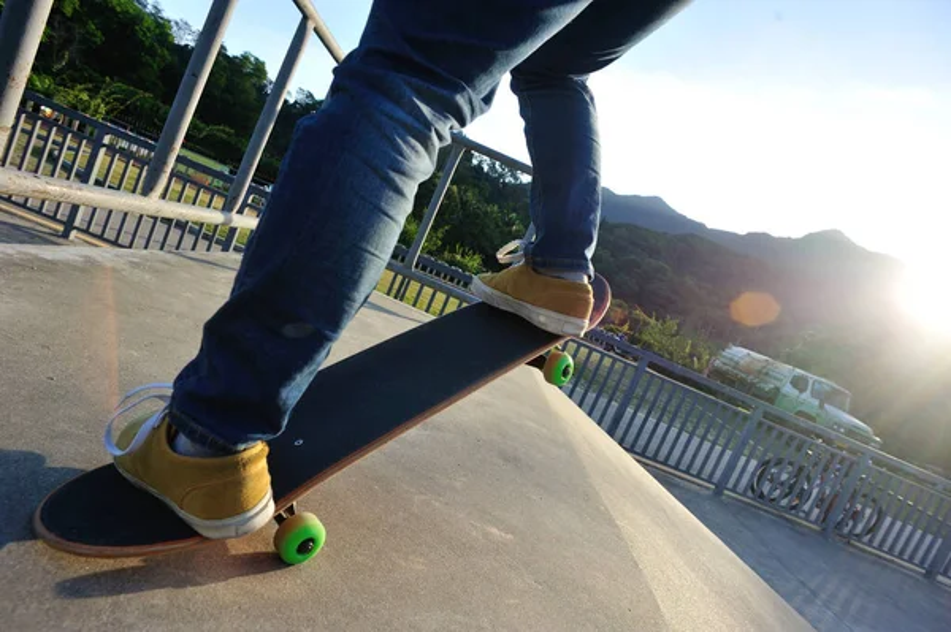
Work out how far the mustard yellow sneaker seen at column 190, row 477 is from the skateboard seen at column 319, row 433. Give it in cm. 16.6 centimeters
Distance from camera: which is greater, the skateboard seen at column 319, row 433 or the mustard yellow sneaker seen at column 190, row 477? The skateboard
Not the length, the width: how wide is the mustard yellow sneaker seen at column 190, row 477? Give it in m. 0.105 meters
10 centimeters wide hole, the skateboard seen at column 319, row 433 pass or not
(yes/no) No
